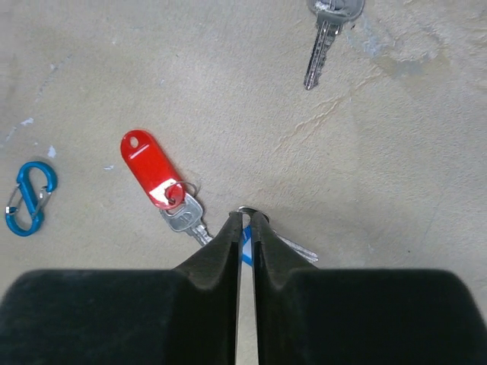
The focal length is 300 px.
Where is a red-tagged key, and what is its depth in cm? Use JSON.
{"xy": [153, 169], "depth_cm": 16.6}
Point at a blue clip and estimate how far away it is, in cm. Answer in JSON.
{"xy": [34, 205], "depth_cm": 18.1}
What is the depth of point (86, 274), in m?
0.034
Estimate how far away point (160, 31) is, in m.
0.151
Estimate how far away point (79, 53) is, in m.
0.160
